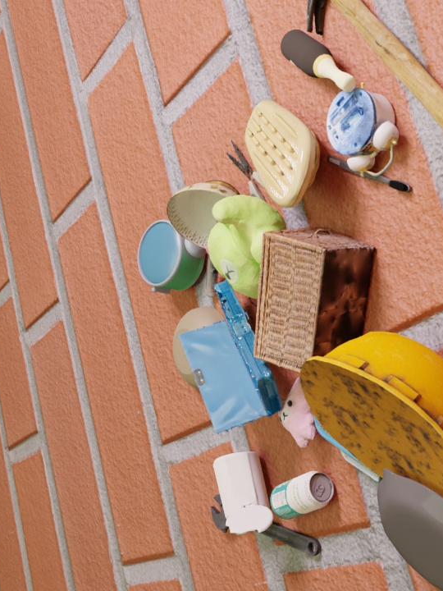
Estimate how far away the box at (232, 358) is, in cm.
116.0
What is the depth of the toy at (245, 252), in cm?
114.4
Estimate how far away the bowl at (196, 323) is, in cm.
133.0
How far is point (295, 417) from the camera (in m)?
1.098
